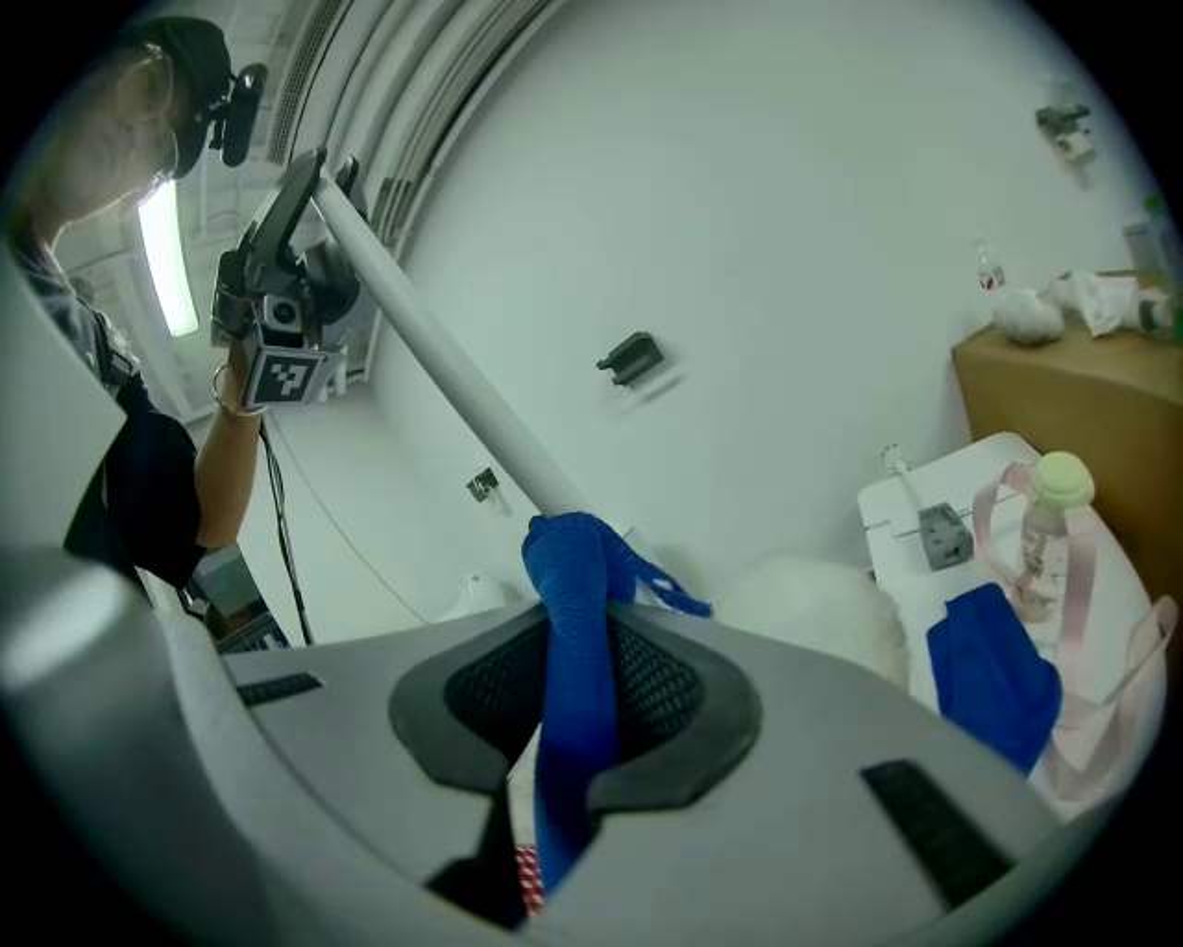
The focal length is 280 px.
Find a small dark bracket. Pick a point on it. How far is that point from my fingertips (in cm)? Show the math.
Where the fingertips would meet: at (567, 595), depth ~ 10.7 cm
Small dark bracket: at (633, 356), depth ~ 82.2 cm
Ahead = object depth - fingertip depth = 82.2 - 10.7 = 71.5 cm
Right of the fingertips ~ 15.6 cm
Down from the fingertips ~ -38.8 cm
Distance = sqrt(ahead**2 + right**2 + down**2) = sqrt(71.5**2 + 15.6**2 + (-38.8)**2) = 82.8 cm
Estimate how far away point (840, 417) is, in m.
0.597
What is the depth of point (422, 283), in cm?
134.6
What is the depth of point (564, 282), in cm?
90.3
